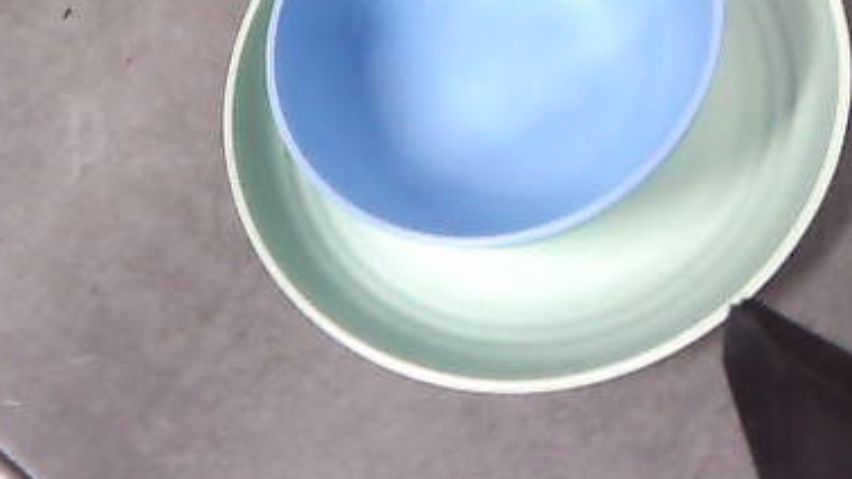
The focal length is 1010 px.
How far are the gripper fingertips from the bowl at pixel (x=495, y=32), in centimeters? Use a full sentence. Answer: The distance separating the bowl at pixel (x=495, y=32) from the fingertips is 24.0 cm.
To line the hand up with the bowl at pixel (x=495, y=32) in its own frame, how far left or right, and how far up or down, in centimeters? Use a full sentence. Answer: Move the gripper 4.9 cm to the right and 3.7 cm down.
